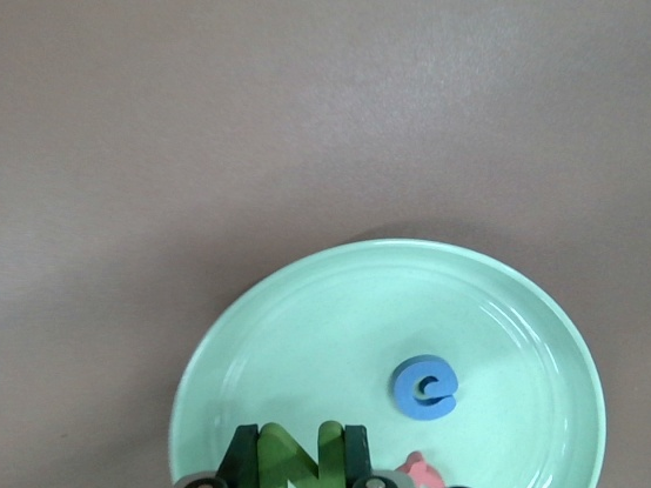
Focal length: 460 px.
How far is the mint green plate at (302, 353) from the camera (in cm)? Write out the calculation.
True size ≈ 17.9 cm
Edges: (201, 343), (603, 412)
Apparent size = √((603 - 201)² + (412 - 343)²) = 408 px
Depth = focal length · true size / apparent size = 460 · 17.9 / 408 = 20.2 cm
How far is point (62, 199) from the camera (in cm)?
20.5
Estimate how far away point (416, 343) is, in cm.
21.8
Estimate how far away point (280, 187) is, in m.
0.206
